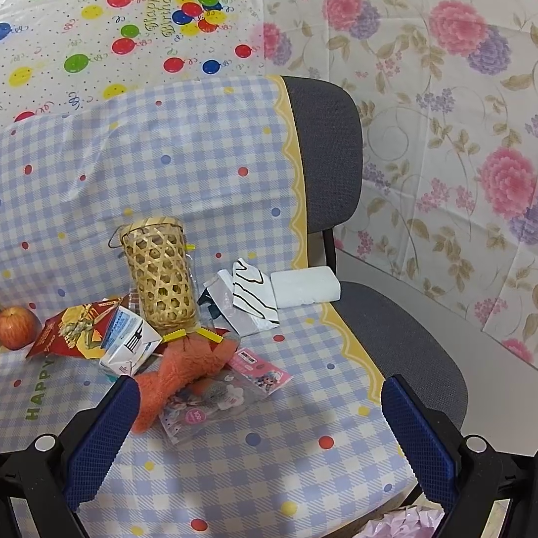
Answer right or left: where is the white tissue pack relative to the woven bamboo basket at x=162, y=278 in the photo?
right
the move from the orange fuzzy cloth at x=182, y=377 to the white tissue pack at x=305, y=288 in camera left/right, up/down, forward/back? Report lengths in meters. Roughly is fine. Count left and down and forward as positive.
(-0.15, -0.09, +0.18)
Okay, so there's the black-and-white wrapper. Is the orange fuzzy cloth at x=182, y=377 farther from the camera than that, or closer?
closer
